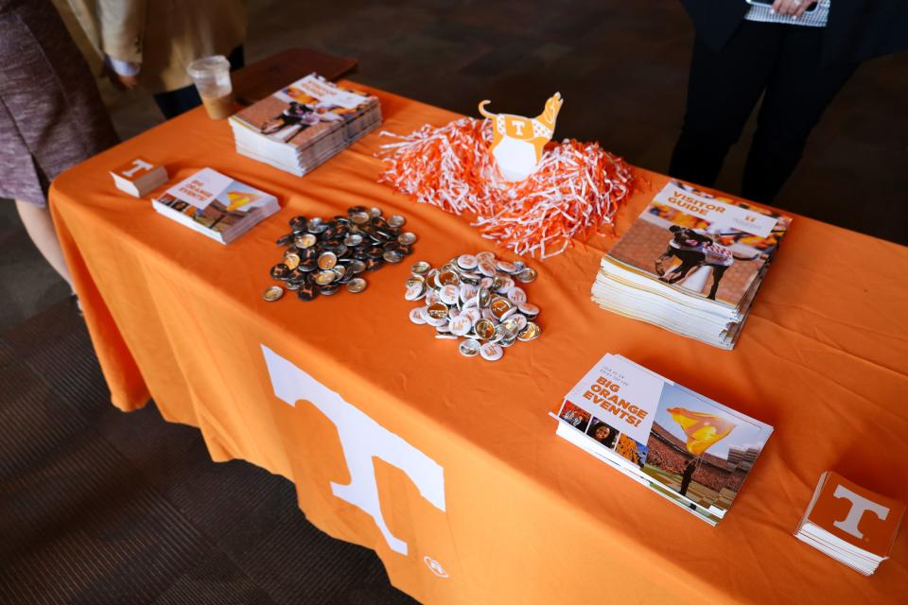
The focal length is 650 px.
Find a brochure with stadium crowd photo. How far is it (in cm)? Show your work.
Pixel: (662, 435)
Endpoints: (569, 391), (747, 475)
Span in the image = √((747 − 569)² + (475 − 391)²) = 197 px
True span ≈ 24.3 cm
Distance = focal length × true span / span in the image = 650 × 24.3 / 197 = 80.2 cm
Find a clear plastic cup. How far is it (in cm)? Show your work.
Pixel: (213, 85)
Endpoints: (204, 57), (223, 117)
Span in the image = √((223 − 204)² + (117 − 57)²) = 63 px
True span ≈ 13.9 cm
Distance = focal length × true span / span in the image = 650 × 13.9 / 63 = 143.4 cm
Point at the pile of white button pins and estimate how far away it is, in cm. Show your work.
Pixel: (475, 302)
Endpoints: (407, 284), (538, 324)
Span in the image = √((538 − 407)² + (324 − 284)²) = 137 px
True span ≈ 21.0 cm
Distance = focal length × true span / span in the image = 650 × 21.0 / 137 = 99.6 cm
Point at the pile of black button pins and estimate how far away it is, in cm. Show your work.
Pixel: (337, 251)
Endpoints: (263, 295), (410, 233)
Span in the image = √((410 − 263)² + (295 − 233)²) = 160 px
True span ≈ 27.1 cm
Distance = focal length × true span / span in the image = 650 × 27.1 / 160 = 110.1 cm
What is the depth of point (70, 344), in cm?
182.8
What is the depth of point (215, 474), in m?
1.523
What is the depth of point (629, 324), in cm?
98.4
